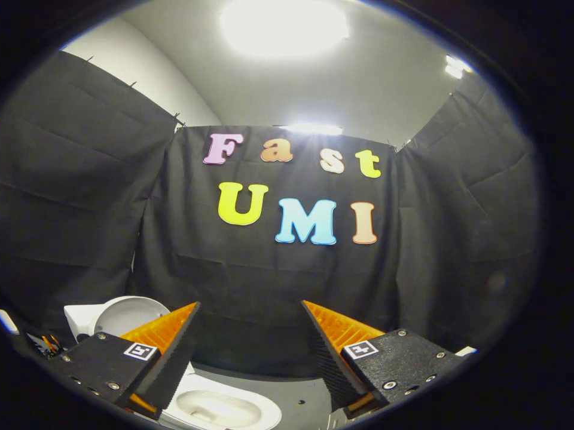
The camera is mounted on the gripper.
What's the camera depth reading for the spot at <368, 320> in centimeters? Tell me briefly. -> Maybe 90.2 centimetres.
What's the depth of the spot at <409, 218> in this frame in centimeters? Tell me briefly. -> Roughly 101.6 centimetres from the viewpoint.
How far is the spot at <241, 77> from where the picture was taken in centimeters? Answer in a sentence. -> I'd say 191.3 centimetres.
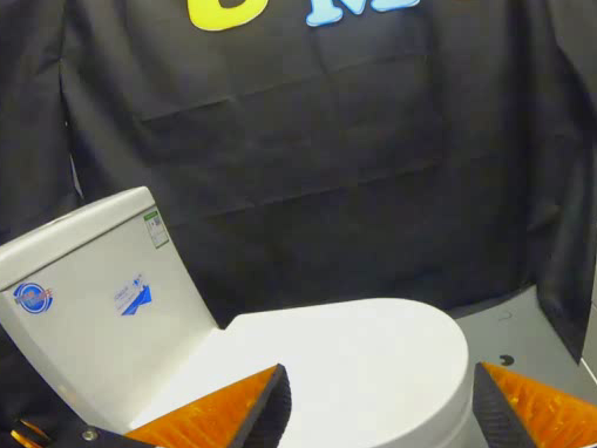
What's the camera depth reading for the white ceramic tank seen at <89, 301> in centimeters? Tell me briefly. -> Maybe 45.9 centimetres.
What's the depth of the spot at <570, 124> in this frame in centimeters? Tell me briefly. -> Roughly 86.0 centimetres from the viewpoint.
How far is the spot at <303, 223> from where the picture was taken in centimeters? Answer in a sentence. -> I'd say 114.9 centimetres.
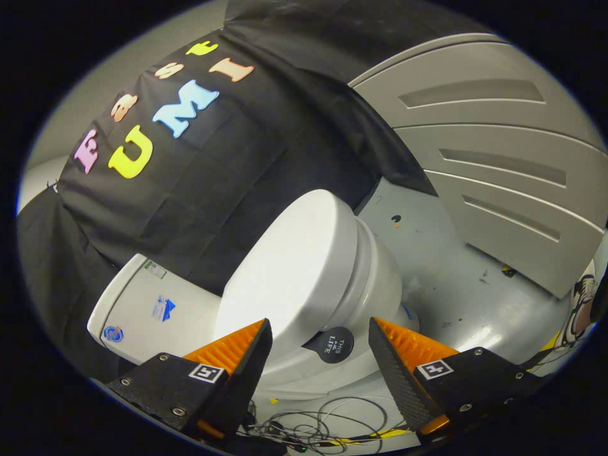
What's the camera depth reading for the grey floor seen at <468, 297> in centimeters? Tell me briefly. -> Maybe 31.2 centimetres.
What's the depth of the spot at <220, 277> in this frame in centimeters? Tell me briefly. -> Roughly 104.1 centimetres from the viewpoint.
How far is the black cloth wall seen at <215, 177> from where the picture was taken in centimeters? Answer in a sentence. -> I'd say 92.6 centimetres.
